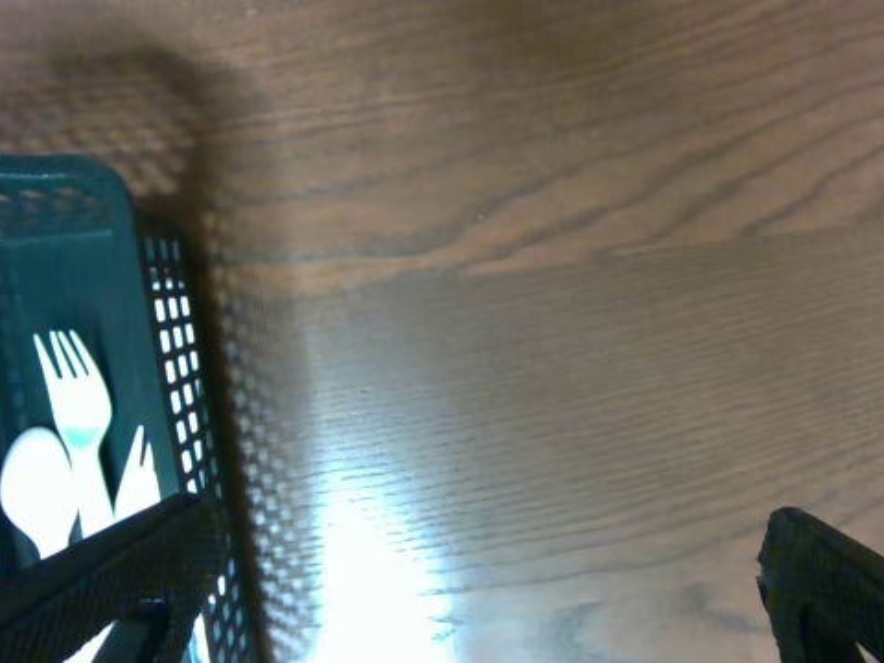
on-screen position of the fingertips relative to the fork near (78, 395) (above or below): below
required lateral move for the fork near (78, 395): left
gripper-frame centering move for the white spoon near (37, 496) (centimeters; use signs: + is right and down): (-21, 11)
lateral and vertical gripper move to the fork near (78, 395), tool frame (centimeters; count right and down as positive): (-19, 7)
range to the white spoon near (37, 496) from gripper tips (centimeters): 27
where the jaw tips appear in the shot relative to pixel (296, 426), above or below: below
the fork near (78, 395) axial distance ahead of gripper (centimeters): 16
